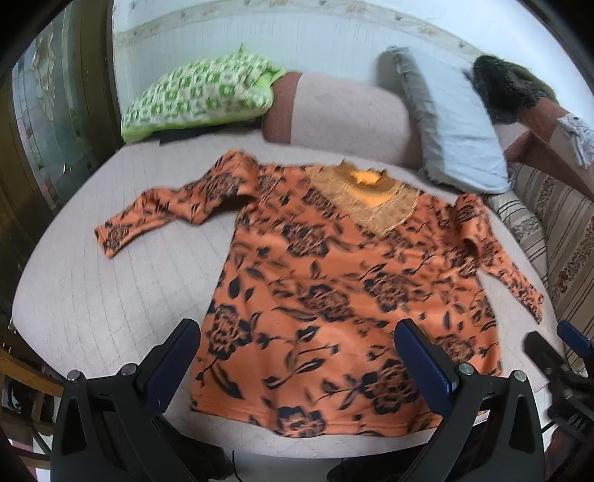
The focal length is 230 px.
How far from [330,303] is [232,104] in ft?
1.799

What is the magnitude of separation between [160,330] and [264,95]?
61.0 centimetres

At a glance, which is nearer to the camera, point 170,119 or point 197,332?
point 197,332

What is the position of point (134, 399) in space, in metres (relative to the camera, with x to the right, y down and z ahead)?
(-0.052, 0.047, 0.049)

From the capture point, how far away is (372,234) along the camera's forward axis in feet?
1.317

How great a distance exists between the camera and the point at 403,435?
17.8 cm

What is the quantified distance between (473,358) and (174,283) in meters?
0.451

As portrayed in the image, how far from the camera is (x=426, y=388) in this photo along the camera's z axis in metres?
0.071

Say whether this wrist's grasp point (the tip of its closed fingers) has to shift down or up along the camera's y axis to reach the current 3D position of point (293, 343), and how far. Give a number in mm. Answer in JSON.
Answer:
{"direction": "down", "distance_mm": 65}

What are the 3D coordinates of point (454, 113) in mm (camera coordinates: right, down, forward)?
(505, -446, 494)

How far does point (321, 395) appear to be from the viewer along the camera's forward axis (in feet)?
0.688

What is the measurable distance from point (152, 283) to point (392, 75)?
3.471 ft

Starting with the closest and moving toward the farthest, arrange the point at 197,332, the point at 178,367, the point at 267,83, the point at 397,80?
the point at 178,367, the point at 197,332, the point at 267,83, the point at 397,80

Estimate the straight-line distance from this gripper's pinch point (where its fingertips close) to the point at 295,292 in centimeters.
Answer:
16.1

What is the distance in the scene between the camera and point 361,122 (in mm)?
606

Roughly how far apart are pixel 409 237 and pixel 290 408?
0.366m

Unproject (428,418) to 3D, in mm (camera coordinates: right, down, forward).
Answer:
(157, 195, 181)

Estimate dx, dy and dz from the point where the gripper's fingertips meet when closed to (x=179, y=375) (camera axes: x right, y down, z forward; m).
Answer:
(-0.050, 0.019, -0.051)

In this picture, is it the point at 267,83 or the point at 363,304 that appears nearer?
the point at 363,304

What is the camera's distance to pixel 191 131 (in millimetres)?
603

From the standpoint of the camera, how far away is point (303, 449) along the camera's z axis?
17.5 cm

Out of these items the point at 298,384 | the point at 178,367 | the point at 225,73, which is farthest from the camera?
the point at 225,73

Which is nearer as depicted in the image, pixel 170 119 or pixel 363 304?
pixel 363 304

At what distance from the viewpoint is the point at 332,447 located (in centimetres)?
17.6

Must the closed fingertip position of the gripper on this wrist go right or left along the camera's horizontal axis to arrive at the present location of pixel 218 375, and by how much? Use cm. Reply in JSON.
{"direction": "left", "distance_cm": 8.3}

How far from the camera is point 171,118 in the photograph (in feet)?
1.686

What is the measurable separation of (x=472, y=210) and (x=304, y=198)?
0.386 metres
